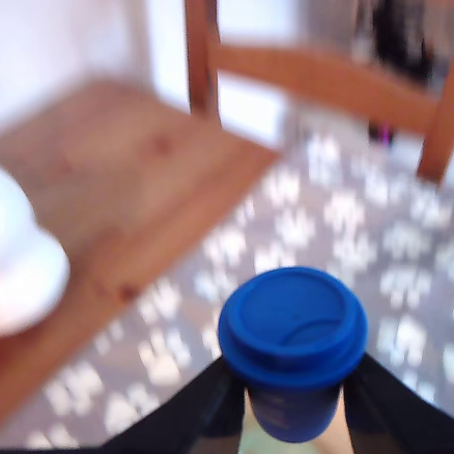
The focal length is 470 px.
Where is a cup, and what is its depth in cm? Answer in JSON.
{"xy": [293, 323], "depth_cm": 10.0}
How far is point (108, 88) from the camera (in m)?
0.470
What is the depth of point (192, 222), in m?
0.355
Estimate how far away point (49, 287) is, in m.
0.306
